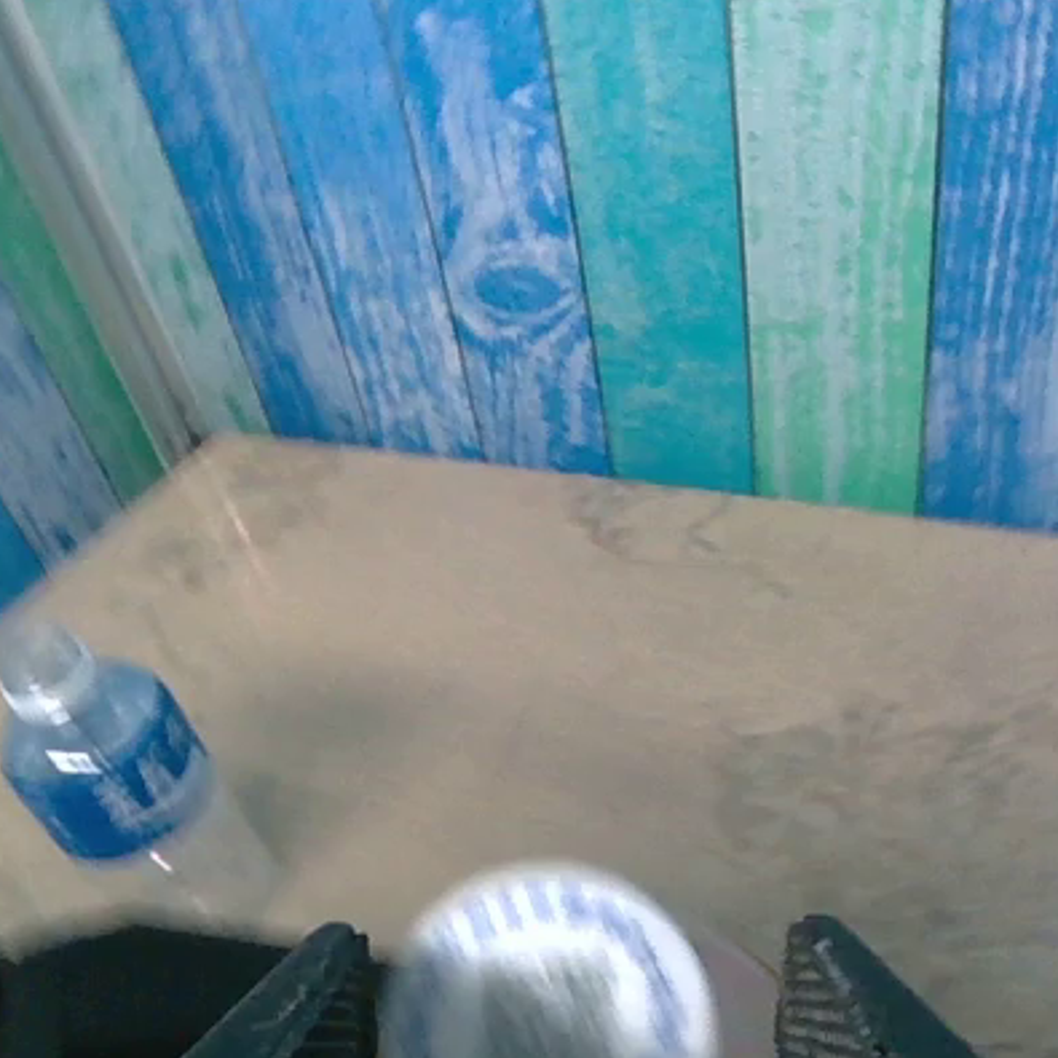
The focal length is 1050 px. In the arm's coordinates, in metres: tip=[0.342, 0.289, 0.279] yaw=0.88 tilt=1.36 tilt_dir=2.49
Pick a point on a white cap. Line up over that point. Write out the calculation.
White cap: pixel (550, 1027)
Going straight down, the gripper lands at: (576, 975)
Offset right in the image ≈ -0.001 m
Offset up in the image ≈ -0.008 m
Image right, in the arm's axes = (cos(yaw), sin(yaw)) = (cos(0.88), sin(0.88)) = (0.637, 0.771)
Image up, in the arm's axes = (-sin(yaw), cos(yaw)) = (-0.771, 0.637)
Move = offset right * image right + offset up * image up = -0.001 * (0.637, 0.771) + (-0.008) * (-0.771, 0.637) = (0.006, -0.006) m
Goal = tip + move = (0.342, 0.289) + (0.006, -0.006) = (0.348, 0.283) m
Length of the move = sqrt(0.006^2 + (-0.006)^2) = 0.008 m
Lined up already (within 0.02 m)? 0.008 < 0.02, so yes
